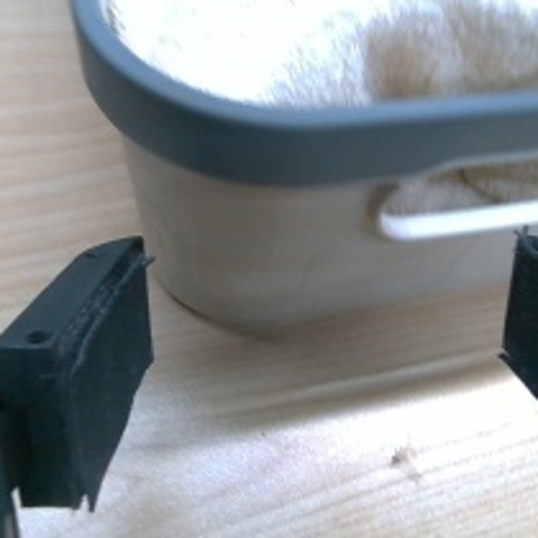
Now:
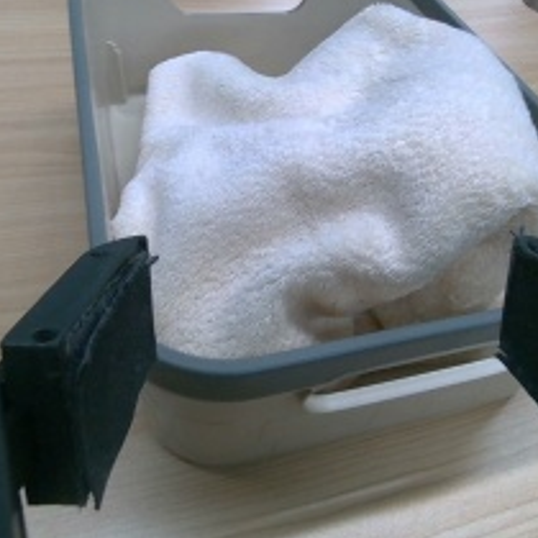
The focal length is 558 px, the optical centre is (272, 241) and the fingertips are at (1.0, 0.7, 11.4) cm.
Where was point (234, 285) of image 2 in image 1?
[292, 21]
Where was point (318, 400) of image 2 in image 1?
[394, 221]
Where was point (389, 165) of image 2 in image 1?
out of view
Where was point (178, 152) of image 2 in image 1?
out of view
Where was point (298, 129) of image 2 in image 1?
out of view
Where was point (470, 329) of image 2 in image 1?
out of view
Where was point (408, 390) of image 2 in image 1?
[512, 220]
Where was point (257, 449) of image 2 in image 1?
[296, 302]
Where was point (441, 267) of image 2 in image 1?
out of view
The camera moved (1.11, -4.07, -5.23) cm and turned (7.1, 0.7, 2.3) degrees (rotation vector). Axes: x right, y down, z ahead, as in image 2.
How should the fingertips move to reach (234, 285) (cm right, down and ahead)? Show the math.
In image 1: (292, 21)
Lens distortion: small
Corrected for the turn = (292, 21) rotated by (-7.1, -0.7, -2.3) degrees = (277, 97)
Shift in y = 97 - 285 = -188 px
Pixels from centre = 97 - 241 = -144 px
Depth = (focal length * move down - pixels from centre * move ahead) / shift = (558 * (-4.07) - (-144) * (-5.23)) / (-188) = (-2271.06 - 753.12) / (-188) = -3024.18 / (-188) = 16.1 cm
Right of the camera = (x - centre x) * depth / focal length = (234 - 272) * 16.1 / 558 = -1.1 cm
Down from the camera = (y - centre y) * depth / focal length = (285 - 241) * 16.1 / 558 = 1.3 cm
Offset = (right, down, depth) - fingertips = (-1.1, 1.3, 16.1) - (1.0, 0.7, 11.4) = (-2.1, 0.6, 4.7) cm
Between the fingers? no
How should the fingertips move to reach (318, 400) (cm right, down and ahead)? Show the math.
In image 1: (394, 221)
Lens distortion: small
Corrected for the turn = (394, 221) rotated by (-7.1, -0.7, -2.3) degrees = (388, 285)
Shift in y = 285 - 400 = -115 px
Pixels from centre = 285 - 241 = 44 px
Depth = (focal length * move down - pixels from centre * move ahead) / shift = (558 * (-4.07) - 44 * (-5.23)) / (-115) = (-2271.06 - (-230.12)) / (-115) = -2040.94 / (-115) = 17.7 cm
Right of the camera = (x - centre x) * depth / focal length = (318 - 272) * 17.7 / 558 = 1.5 cm
Down from the camera = (y - centre y) * depth / focal length = (400 - 241) * 17.7 / 558 = 5.0 cm
Offset = (right, down, depth) - fingertips = (1.5, 5.0, 17.7) - (1.0, 0.7, 11.4) = (0.5, 4.3, 6.3) cm
Between the fingers? no
